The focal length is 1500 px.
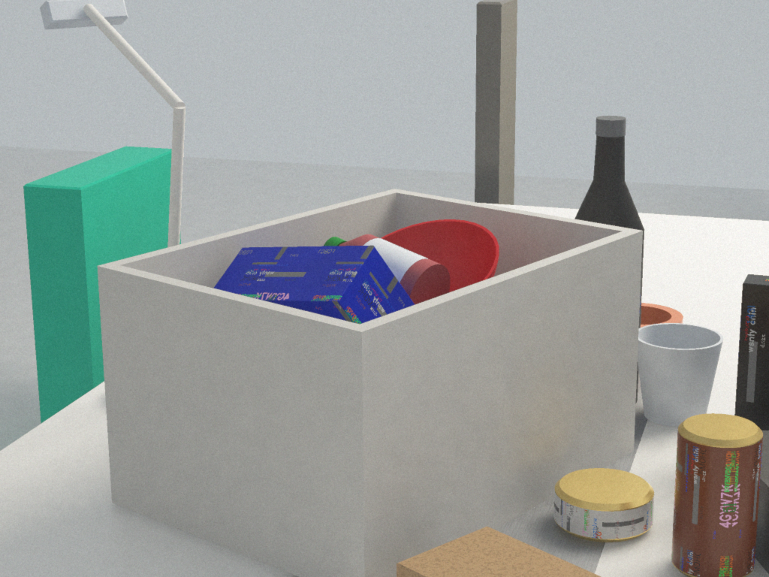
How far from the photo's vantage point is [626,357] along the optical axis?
1414 mm

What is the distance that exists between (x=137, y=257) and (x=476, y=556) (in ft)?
1.344

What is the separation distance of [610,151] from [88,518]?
2.053 ft

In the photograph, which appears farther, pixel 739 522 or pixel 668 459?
pixel 668 459

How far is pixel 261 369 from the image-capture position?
1.182 m

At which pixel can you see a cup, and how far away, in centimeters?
(677, 370), 149.3 centimeters

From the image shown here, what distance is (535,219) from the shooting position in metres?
1.456

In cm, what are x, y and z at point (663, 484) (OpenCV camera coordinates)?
(25.7, 18.1, 138.1)

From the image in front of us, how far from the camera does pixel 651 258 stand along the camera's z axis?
2.166m

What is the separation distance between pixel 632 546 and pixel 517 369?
17.7 centimetres

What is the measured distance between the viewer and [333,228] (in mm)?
1498

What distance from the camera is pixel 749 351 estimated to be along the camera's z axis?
140.0 centimetres

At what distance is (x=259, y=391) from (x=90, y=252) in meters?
1.830

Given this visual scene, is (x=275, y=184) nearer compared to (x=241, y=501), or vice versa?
(x=241, y=501)

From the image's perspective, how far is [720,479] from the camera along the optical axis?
1.165m

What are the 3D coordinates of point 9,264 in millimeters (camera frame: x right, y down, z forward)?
(-1193, -78, 4771)

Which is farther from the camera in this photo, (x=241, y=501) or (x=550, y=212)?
(x=550, y=212)

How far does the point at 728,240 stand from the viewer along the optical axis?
226.5cm
